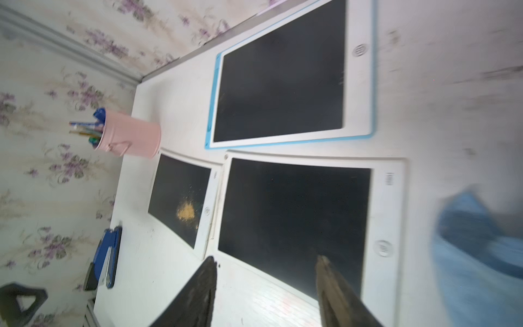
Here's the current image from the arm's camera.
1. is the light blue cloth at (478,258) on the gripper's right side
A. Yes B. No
A
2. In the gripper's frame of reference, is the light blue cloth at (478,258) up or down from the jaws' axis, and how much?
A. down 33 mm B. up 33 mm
A
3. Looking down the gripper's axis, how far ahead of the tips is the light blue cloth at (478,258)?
31 mm
